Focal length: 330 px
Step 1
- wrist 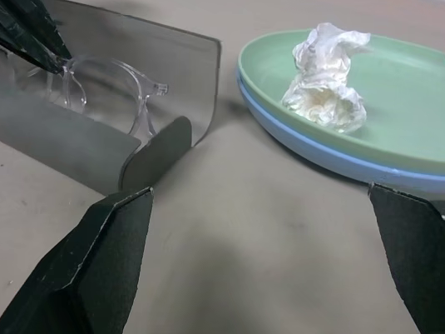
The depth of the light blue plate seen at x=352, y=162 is 5.8 inches.
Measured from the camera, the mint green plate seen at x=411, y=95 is 10.3 inches away.
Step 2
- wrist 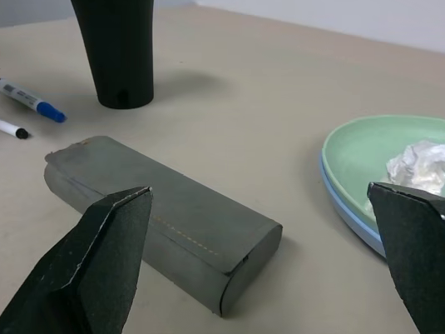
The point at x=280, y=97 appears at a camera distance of 14.6 inches.
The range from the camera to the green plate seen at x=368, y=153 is 10.3 inches.
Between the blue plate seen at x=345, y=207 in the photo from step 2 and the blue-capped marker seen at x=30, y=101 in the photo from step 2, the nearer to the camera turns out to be the blue plate.
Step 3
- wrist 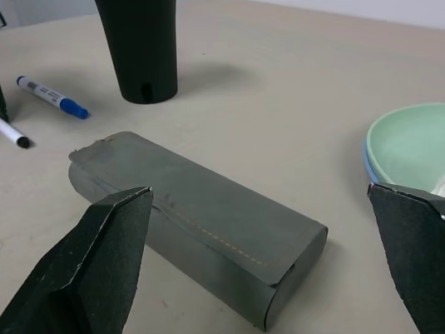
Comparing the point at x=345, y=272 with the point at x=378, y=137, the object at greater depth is the point at x=378, y=137.
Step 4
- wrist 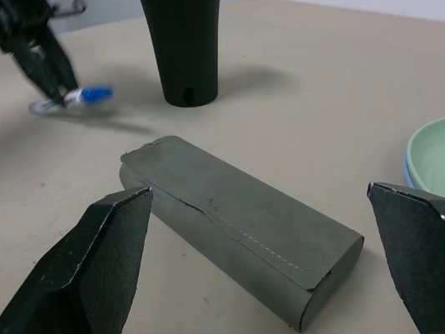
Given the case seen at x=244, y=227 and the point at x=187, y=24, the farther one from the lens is the point at x=187, y=24.
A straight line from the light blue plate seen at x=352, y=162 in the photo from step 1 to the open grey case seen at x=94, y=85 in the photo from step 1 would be 6.5 inches long.
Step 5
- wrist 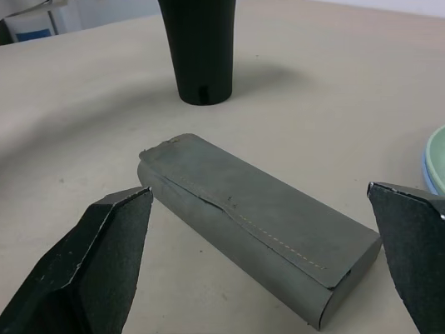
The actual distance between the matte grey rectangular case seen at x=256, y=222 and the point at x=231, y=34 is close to 8.6 inches.
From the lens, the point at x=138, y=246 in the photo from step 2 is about 3.6 inches away.
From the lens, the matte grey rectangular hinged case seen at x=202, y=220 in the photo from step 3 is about 6.1 inches away.
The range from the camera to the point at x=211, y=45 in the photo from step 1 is 7.1 inches.
